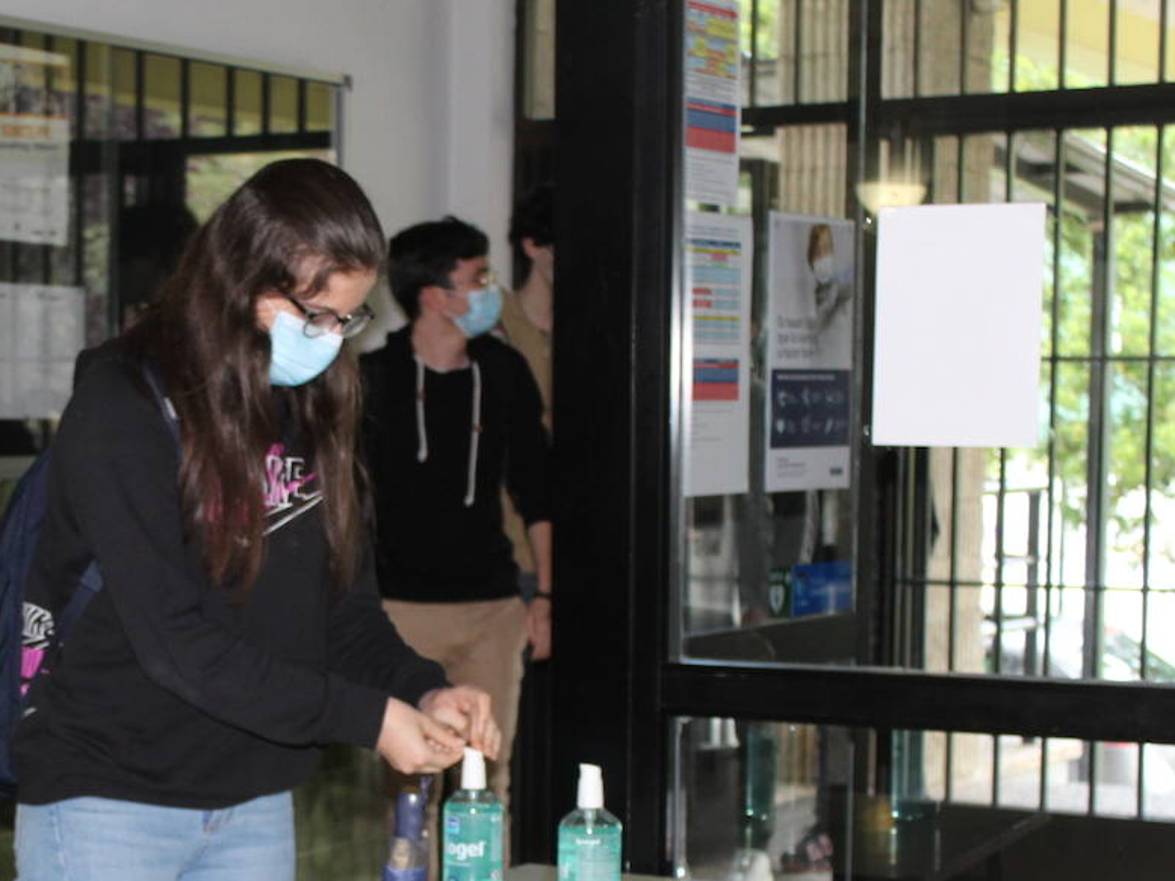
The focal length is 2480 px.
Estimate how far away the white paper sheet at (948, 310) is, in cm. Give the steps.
Edges: (957, 203), (957, 448)
Actual size ≈ 28.9 cm
Apparent size = 448 - 203 = 245 px
Distance = focal length * actual size / apparent size = 2480 * 28.9 / 245 = 292.5 cm
